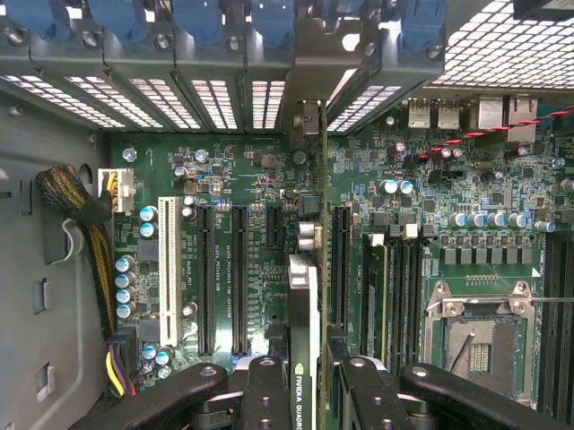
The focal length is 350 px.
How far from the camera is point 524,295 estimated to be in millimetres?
234

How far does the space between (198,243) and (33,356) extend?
9.6 centimetres

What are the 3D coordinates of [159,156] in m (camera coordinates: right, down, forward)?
(-0.076, -0.038, 0.211)

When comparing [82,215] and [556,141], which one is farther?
[556,141]

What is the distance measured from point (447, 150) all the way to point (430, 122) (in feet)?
0.067

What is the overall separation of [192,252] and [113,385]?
3.24 inches

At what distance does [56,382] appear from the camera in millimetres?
165

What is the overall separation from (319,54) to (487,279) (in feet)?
0.647

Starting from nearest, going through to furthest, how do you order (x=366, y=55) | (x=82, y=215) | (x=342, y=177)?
(x=366, y=55) < (x=82, y=215) < (x=342, y=177)

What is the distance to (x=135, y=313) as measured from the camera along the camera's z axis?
0.213 m

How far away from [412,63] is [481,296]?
0.182 m

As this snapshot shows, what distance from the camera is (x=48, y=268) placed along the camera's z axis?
0.523ft

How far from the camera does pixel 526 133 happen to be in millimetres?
198

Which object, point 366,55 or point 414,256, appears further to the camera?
point 414,256

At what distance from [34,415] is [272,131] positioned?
178mm

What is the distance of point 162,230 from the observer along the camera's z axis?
202 millimetres

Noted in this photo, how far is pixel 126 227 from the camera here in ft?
0.694

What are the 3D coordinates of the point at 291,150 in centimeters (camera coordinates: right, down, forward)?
(0.4, -4.2, 21.6)

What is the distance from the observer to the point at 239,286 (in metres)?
0.216

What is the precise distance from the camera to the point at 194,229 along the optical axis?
8.45 inches

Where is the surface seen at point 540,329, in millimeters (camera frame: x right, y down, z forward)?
(173, 75, 238)

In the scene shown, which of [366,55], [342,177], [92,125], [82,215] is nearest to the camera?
[366,55]

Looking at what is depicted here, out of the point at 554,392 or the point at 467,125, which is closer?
the point at 467,125
